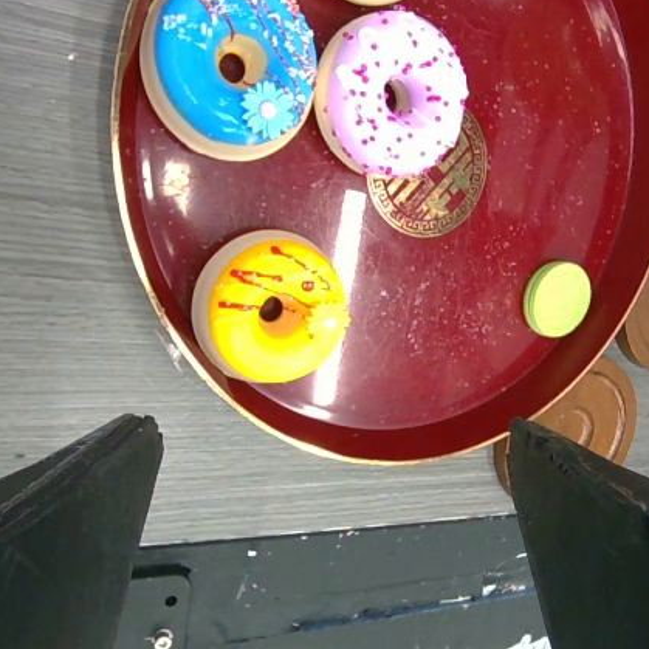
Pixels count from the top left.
How much left-right adjustment before the fingers are lined up with the blue donut at (209, 11)?
left 1.7 inches
Tell me the along-axis distance from the gripper's tips to the blue donut at (209, 11).
5.9 inches
How much left-right adjustment before the fingers are lined up with the gold emblem?
right 1.8 inches
How far the fingers are from the yellow donut at (265, 344)?
4.7 inches
How far forward, along the gripper's axis, is the gold emblem from the tips of the jaws?
6.8 inches
